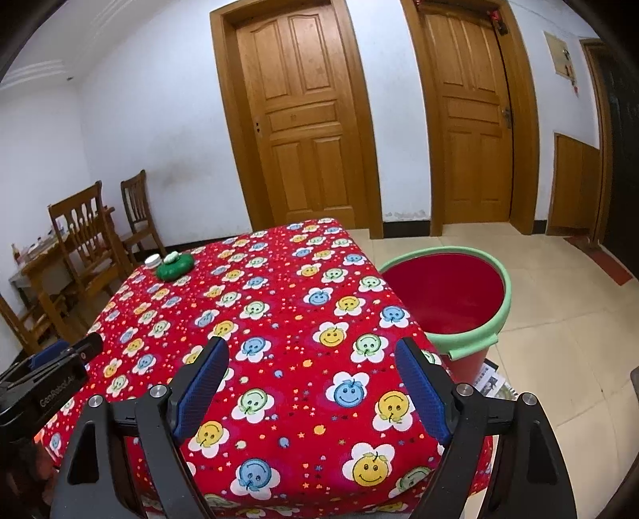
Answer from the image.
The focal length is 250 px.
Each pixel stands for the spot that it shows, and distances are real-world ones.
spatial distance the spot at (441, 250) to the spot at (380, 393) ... 0.35 m
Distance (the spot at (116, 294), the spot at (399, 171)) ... 1.61 m
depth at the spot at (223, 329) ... 0.30 m
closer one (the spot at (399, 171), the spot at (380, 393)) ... the spot at (380, 393)
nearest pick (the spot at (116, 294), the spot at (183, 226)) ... the spot at (116, 294)
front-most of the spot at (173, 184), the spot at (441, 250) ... the spot at (441, 250)
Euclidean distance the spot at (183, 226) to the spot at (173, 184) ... 0.39 m
